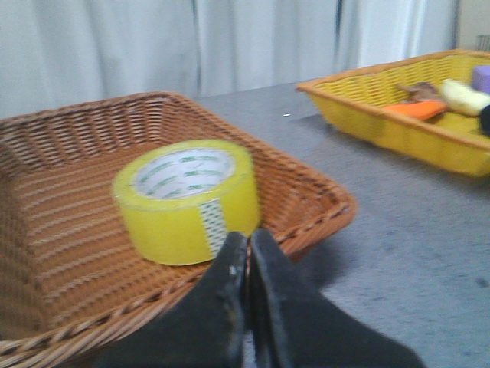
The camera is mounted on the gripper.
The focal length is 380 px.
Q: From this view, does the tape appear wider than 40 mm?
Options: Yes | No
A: Yes
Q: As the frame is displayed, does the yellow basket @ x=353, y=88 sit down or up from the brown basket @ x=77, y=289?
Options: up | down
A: up
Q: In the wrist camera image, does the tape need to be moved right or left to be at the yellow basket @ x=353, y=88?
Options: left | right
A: right
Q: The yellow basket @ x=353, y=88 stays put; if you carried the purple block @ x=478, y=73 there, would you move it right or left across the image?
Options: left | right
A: left
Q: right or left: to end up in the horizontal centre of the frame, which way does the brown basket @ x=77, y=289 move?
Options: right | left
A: right
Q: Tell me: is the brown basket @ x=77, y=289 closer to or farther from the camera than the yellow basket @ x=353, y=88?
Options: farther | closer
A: closer
